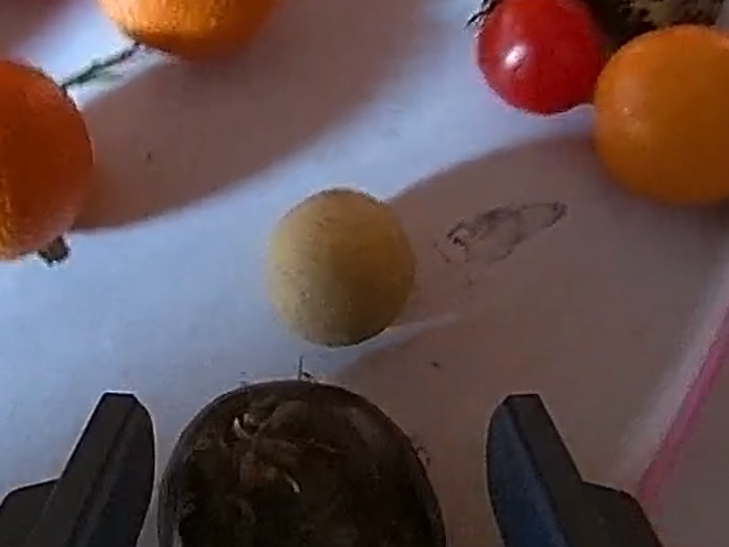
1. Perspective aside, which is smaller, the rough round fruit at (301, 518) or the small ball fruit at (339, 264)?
small ball fruit
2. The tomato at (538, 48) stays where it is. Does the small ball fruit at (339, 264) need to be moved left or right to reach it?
right
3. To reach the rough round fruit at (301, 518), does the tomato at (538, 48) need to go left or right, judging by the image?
left
